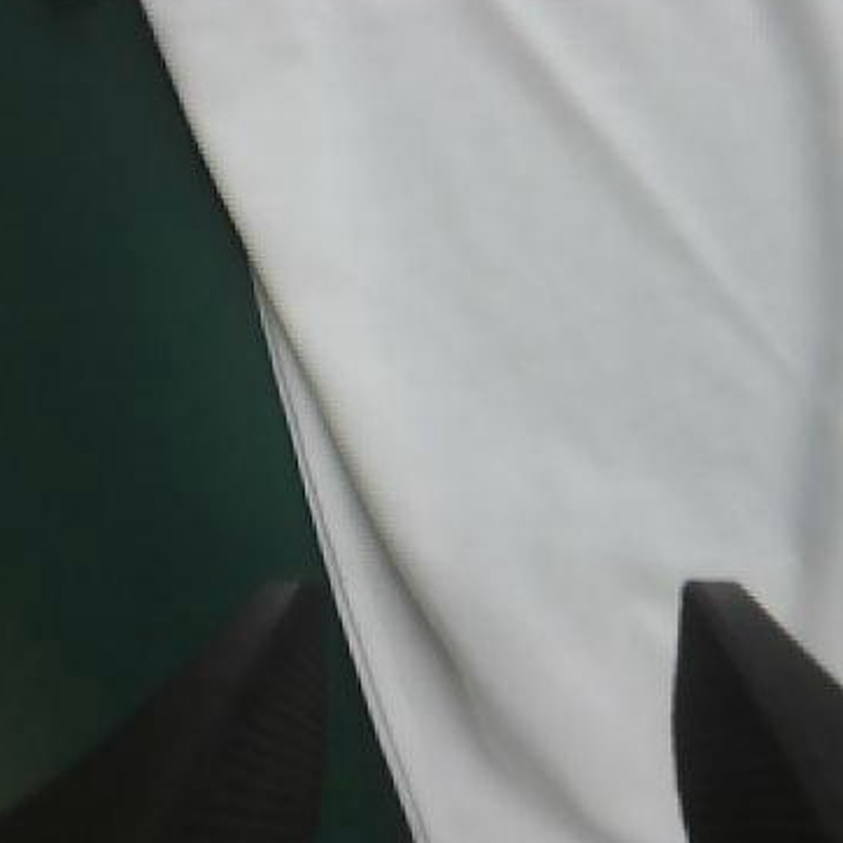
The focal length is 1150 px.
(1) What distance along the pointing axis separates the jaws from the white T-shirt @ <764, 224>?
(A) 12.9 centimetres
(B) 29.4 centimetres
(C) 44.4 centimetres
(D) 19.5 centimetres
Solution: D
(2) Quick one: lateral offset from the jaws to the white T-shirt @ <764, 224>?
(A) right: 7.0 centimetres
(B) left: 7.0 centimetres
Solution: A
